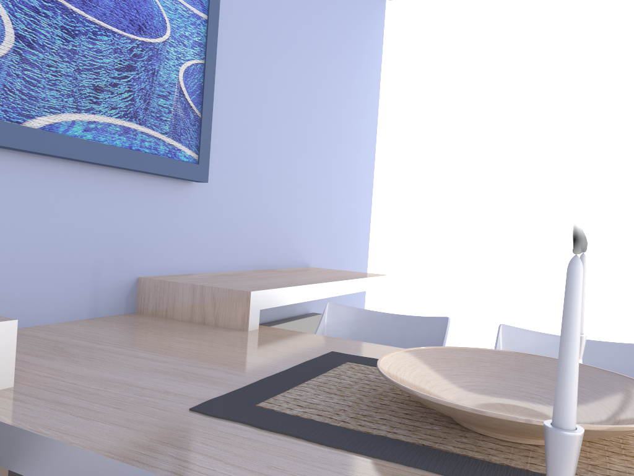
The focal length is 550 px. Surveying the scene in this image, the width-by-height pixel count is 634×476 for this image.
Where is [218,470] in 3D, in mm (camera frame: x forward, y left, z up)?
(712, 128, -302)

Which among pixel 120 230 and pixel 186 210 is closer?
pixel 120 230

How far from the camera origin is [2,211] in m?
1.44

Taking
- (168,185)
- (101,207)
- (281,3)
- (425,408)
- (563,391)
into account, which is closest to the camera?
(563,391)

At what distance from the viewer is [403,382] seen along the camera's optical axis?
99cm

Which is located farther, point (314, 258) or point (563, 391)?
point (314, 258)

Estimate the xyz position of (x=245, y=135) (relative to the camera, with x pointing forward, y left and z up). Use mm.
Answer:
(2402, 313, 448)

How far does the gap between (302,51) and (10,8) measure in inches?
65.2

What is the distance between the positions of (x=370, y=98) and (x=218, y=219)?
5.97 ft

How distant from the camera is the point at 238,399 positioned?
100 cm

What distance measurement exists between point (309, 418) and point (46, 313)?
3.29 ft

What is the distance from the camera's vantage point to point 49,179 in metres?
1.55

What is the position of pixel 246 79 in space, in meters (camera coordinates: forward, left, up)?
(2.38, 0.30, 0.69)

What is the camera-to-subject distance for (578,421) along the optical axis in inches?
37.4

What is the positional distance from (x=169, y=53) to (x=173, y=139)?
0.94 feet

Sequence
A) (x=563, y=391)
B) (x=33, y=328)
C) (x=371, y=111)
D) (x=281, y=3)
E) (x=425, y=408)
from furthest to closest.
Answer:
1. (x=371, y=111)
2. (x=281, y=3)
3. (x=33, y=328)
4. (x=425, y=408)
5. (x=563, y=391)

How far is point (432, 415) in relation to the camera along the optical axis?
0.99 m

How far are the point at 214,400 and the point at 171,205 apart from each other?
1.16m

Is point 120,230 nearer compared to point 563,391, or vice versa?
point 563,391

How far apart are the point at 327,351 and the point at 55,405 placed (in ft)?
2.40

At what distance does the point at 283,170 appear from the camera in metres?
2.72

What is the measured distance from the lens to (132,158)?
1.73 meters

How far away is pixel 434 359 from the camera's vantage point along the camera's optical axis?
1.16 m
